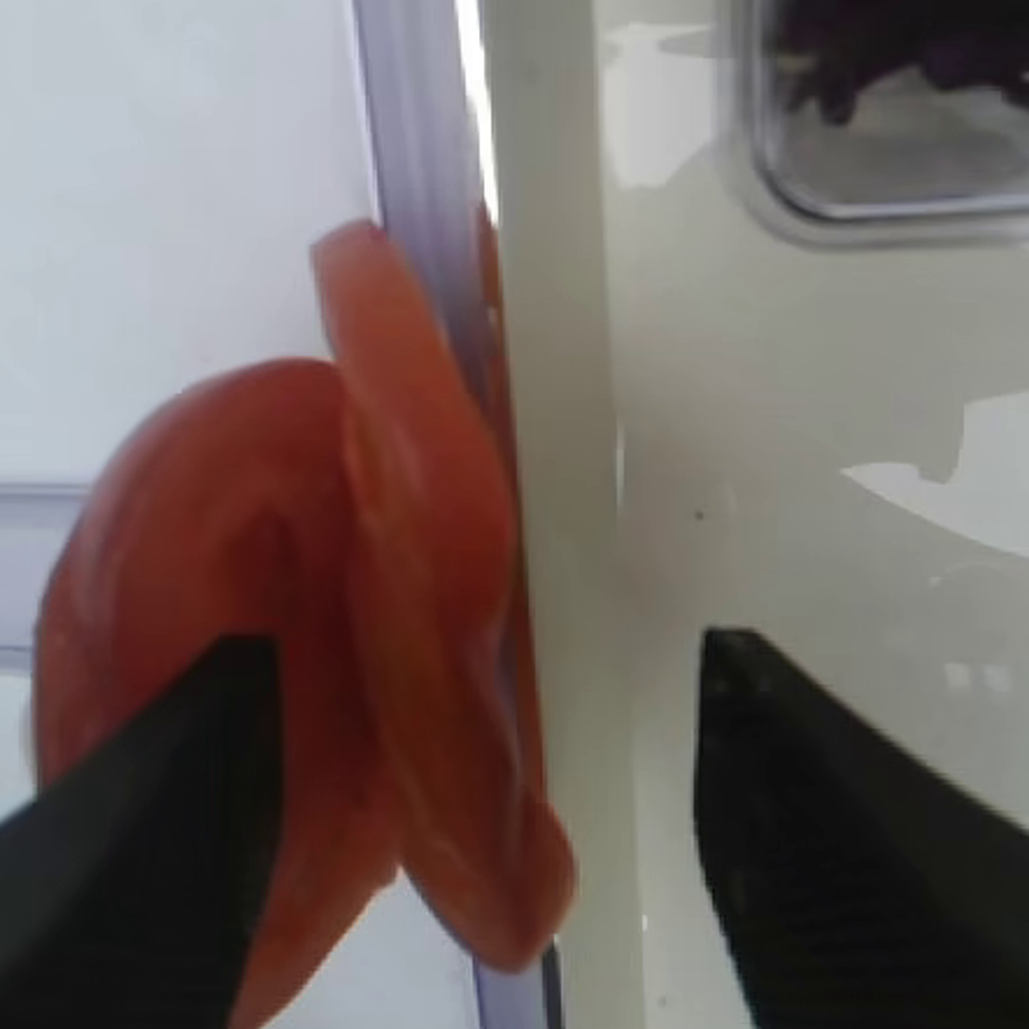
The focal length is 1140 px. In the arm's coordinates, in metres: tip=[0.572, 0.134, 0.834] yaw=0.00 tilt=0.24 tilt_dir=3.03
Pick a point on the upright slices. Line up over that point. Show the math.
Upright slices: pixel (352, 718)
Where the gripper would land: (492, 715)
Error right in the picture ≈ -0.021 m
Error up in the picture ≈ -0.012 m
Picture right, in the arm's axes = (cos(yaw), sin(yaw)) = (cos(0.00), sin(0.00)) = (1.000, 0.000)
Picture up, in the arm's axes = (-sin(yaw), cos(yaw)) = (0.000, 1.000)
Move = error right × picture right + error up × picture up = -0.021 × (1.000, 0.000) + (-0.012) × (0.000, 1.000) = (-0.021, -0.012) m
Goal = tip + move = (0.572, 0.134) + (-0.021, -0.012) = (0.551, 0.122) m
Length of the move = √((-0.021)² + (-0.012)²) = 0.024 m
Lined up before the move (within 0.02 m)? 0.024 ≥ 0.02, so no
